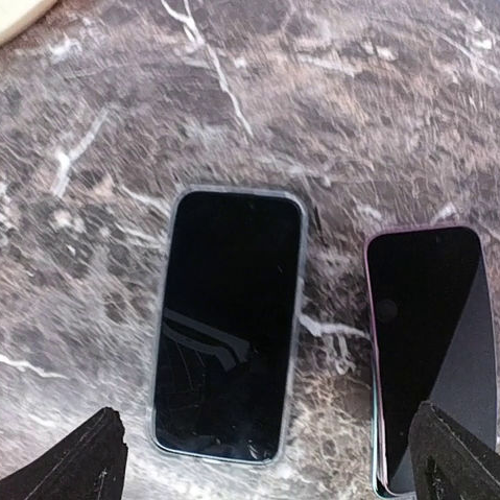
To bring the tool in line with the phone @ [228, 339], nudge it left.
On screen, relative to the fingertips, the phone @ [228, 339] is higher.
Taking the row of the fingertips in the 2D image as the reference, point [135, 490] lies below it.
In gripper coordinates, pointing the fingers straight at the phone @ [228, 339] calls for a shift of 2.1 centimetres to the left and 3.1 centimetres down.
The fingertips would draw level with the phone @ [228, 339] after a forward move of 8.1 centimetres.
